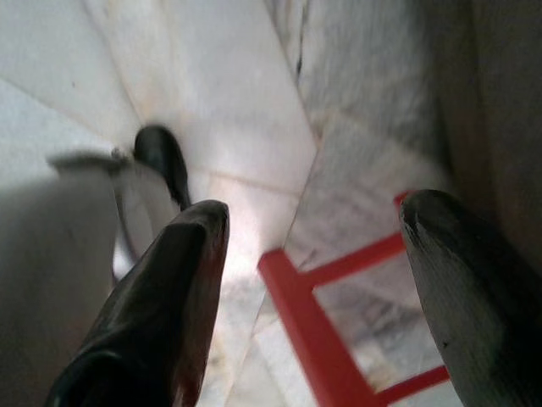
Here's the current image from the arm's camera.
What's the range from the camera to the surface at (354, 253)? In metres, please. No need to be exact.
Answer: 0.57 meters.
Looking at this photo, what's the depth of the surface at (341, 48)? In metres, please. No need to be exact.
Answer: 0.56 meters.
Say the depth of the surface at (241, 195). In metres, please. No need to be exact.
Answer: 0.61 meters.
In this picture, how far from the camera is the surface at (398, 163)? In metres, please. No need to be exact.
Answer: 0.64 meters.
